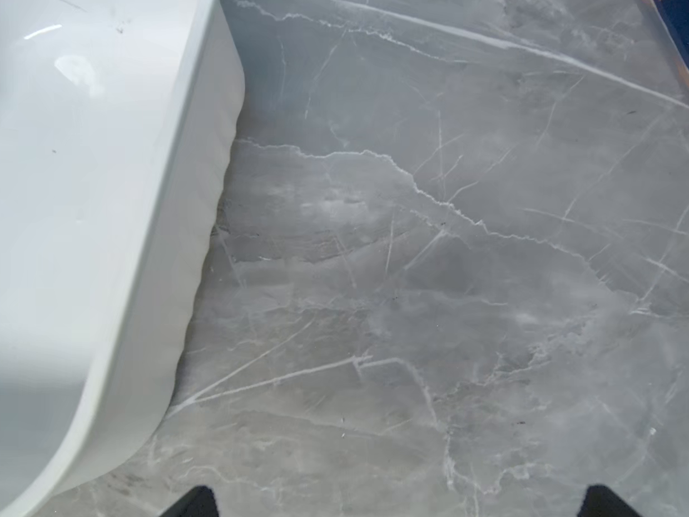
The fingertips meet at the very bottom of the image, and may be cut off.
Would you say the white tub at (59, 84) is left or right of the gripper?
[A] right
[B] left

[B]

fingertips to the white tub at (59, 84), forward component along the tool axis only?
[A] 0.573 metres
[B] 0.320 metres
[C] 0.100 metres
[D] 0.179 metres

[D]

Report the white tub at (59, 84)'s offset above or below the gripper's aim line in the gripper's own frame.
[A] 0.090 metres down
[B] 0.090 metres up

[B]

